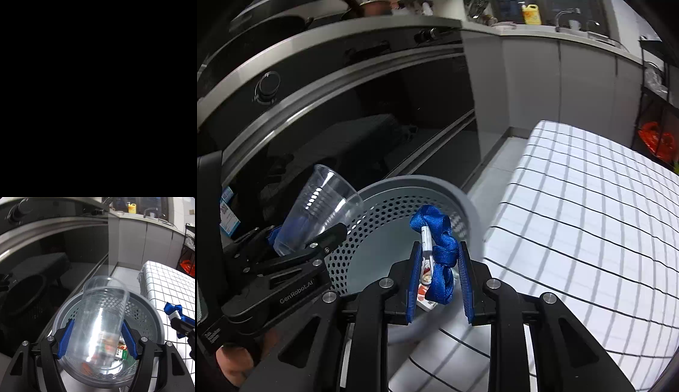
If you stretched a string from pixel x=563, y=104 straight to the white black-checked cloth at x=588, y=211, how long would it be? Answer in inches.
approx 39.7 inches

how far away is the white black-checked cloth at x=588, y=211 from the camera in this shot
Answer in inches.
Looks like 8.2 inches.

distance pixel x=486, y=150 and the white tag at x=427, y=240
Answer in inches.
~36.3 inches

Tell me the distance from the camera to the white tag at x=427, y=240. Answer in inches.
I'd say 4.5 inches.

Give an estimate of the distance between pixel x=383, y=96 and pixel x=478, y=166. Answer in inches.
I get 25.2 inches.

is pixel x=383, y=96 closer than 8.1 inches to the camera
No.

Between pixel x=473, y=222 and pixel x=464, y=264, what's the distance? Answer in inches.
4.9 inches or so.

